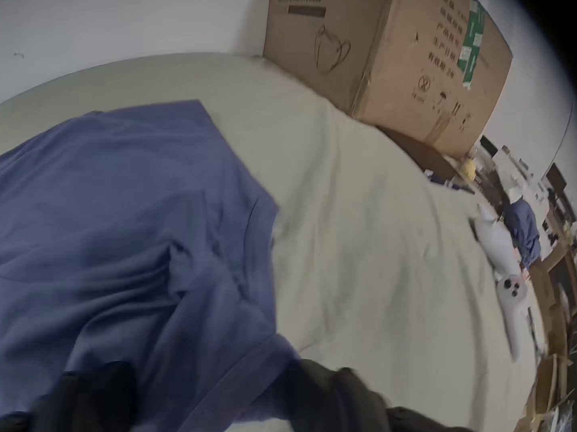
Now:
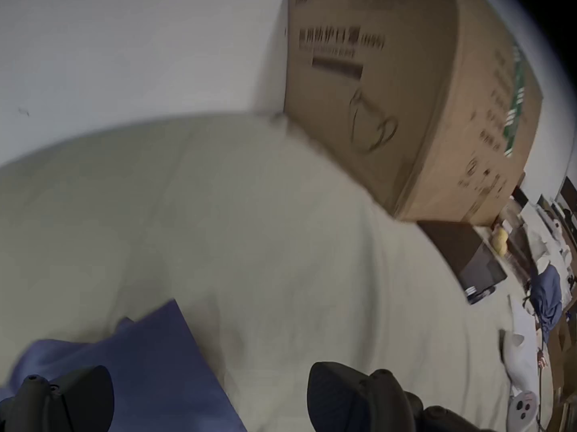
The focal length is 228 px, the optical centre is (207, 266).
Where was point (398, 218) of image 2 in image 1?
[355, 117]
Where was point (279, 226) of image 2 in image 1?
[244, 101]
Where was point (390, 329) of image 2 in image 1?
[344, 160]
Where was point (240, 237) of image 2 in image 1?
[211, 104]
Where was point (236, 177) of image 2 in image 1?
[212, 81]
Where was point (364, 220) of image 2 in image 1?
[321, 110]
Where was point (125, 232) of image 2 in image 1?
[117, 106]
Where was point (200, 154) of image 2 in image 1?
[182, 71]
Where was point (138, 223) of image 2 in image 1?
[128, 101]
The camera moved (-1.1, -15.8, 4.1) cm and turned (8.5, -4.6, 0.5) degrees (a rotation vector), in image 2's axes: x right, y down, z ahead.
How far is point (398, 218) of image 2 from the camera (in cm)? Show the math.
Match in image 1: (355, 117)
Lens distortion: too large to triangulate
Depth ≈ 28.6 cm
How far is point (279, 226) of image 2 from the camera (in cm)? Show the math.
Match in image 1: (244, 101)
Lens distortion: too large to triangulate
Depth ≈ 27.7 cm
